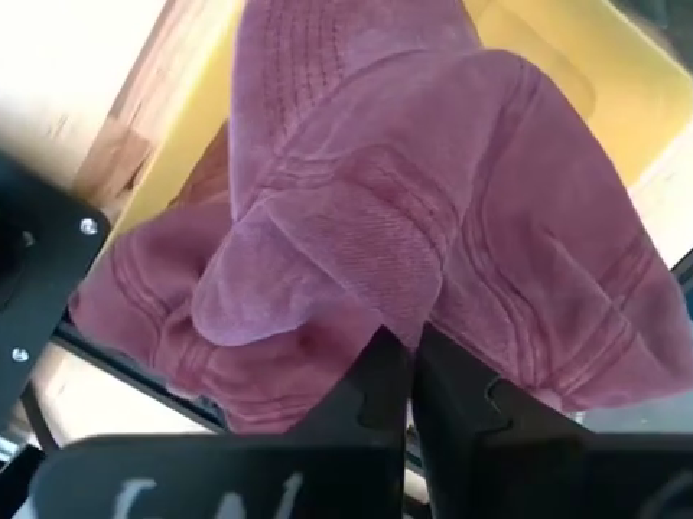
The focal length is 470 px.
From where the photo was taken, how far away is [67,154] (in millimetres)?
301

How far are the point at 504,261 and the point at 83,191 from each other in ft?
0.92

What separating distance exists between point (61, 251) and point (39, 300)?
0.123 ft

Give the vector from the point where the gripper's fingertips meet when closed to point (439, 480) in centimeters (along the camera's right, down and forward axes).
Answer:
(0.1, 1.7, -3.2)

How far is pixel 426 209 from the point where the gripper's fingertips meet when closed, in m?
0.03

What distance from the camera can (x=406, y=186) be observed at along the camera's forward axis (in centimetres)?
11.2

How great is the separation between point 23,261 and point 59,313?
40mm

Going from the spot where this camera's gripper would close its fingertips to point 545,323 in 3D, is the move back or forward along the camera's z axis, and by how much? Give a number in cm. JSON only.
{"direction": "forward", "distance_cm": 2.6}

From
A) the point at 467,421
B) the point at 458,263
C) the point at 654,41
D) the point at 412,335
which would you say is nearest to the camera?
the point at 467,421

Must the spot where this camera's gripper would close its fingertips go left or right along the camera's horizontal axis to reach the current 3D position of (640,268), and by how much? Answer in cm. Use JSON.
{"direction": "right", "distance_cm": 8.1}

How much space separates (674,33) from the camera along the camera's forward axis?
9.45 inches

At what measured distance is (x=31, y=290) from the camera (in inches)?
12.14

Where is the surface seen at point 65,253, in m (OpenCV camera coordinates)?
(-0.179, -0.004, 0.304)

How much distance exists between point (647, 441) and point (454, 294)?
0.10m

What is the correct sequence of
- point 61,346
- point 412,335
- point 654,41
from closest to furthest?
1. point 412,335
2. point 654,41
3. point 61,346

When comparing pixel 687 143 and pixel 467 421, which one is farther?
pixel 687 143

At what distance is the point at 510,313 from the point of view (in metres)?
0.14

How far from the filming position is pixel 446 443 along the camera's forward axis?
0.07 metres

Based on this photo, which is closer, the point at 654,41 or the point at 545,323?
the point at 545,323

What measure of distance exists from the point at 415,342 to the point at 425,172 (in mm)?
45

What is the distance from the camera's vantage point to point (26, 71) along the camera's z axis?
11.16 inches

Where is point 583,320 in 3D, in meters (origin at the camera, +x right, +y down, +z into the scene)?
(0.069, 0.018, 0.133)

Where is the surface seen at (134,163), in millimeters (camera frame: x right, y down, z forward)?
(-134, -61, 303)

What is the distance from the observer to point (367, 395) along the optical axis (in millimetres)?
69

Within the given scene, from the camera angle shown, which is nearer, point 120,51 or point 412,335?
point 412,335

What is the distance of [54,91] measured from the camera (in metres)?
0.29

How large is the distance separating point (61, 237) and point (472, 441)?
0.31 m
